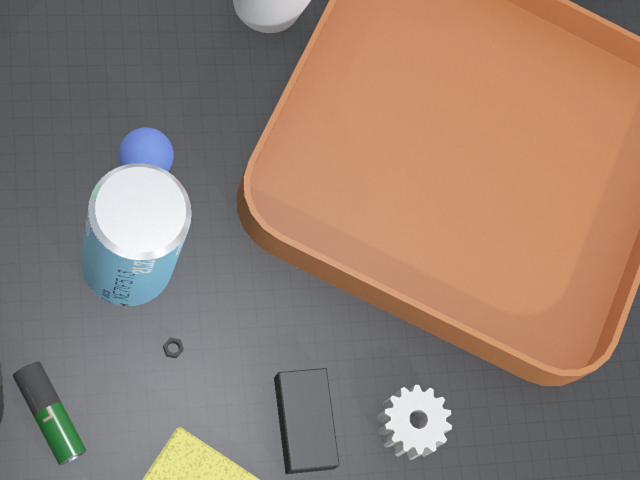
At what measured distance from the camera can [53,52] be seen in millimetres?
1015

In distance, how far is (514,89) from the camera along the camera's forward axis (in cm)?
108.5

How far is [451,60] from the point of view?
1.08 meters

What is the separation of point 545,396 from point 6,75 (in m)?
0.47

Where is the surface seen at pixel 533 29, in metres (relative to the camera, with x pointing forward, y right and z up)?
(1.106, 0.175, 0.173)

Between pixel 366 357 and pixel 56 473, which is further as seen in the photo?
pixel 366 357

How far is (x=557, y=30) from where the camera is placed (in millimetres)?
1111

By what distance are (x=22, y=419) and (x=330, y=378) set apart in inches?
8.68

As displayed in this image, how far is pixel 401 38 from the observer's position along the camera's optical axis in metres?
1.08

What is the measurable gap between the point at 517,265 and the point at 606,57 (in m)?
0.20

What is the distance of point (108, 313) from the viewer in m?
0.96

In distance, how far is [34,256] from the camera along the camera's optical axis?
0.96 metres

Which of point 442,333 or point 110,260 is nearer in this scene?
point 110,260

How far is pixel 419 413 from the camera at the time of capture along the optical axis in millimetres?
973

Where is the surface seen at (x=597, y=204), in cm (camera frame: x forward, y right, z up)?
(106.9, 22.0, 2.8)

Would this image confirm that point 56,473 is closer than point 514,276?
Yes
